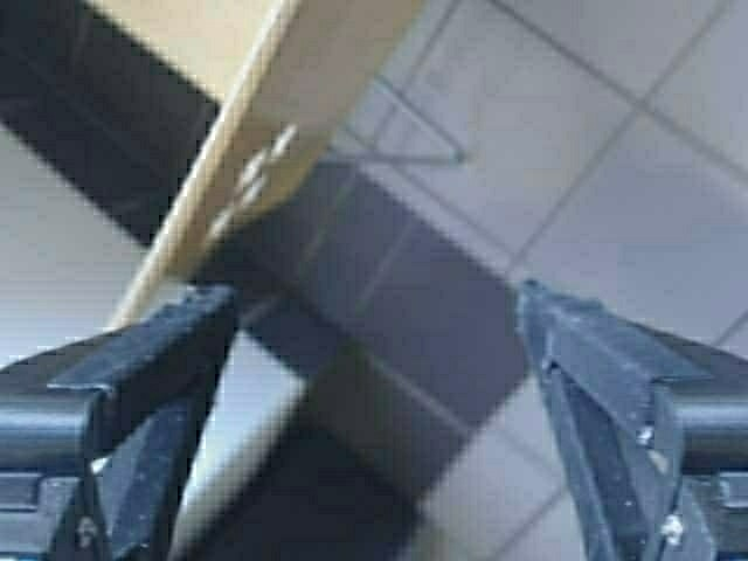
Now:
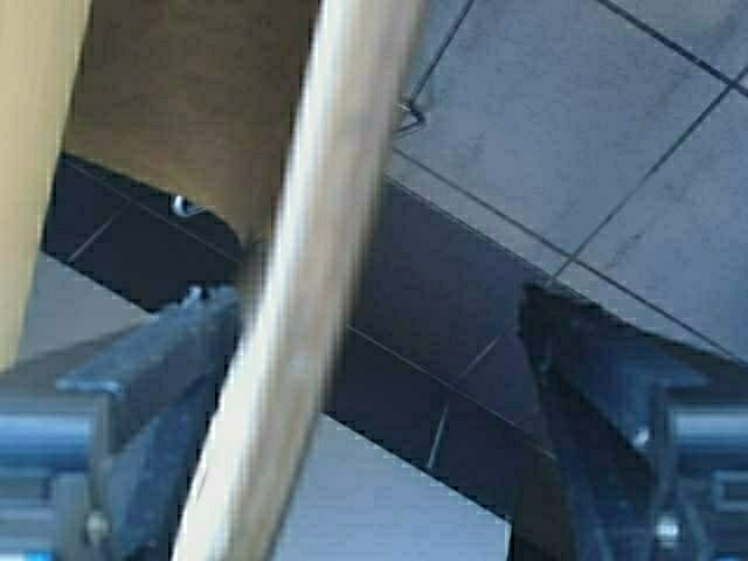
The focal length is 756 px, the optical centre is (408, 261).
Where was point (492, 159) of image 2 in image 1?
[502, 189]
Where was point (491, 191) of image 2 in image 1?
[501, 217]
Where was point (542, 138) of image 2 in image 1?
[543, 172]
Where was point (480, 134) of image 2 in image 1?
[493, 167]
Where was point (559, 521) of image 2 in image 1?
out of view
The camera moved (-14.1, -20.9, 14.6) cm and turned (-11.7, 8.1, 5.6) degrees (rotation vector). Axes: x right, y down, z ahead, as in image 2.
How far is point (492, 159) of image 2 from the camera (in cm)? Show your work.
Match in image 1: (502, 189)
Lens distortion: small
Without the rotation = (502, 189) rotated by (11.7, -8.1, -5.6) degrees = (381, 25)
Shift in y = 25 - 159 = -134 px
Pixels from centre = 25 - 261 = -236 px
Depth = (focal length * move down - pixels from centre * move ahead) / shift = (756 * (-20.9) - (-236) * 14.6) / (-134) = (-15800.4 - (-3445.6)) / (-134) = -12354.8 / (-134) = 92.2 cm
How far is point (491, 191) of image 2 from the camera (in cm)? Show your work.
Match in image 1: (501, 217)
Lens distortion: small
Without the rotation = (501, 217) rotated by (11.7, -8.1, -5.6) degrees = (382, 55)
Shift in y = 55 - 191 = -136 px
Pixels from centre = 55 - 261 = -206 px
Depth = (focal length * move down - pixels from centre * move ahead) / shift = (756 * (-20.9) - (-206) * 14.6) / (-136) = (-15800.4 - (-3007.6)) / (-136) = -12792.8 / (-136) = 94.1 cm
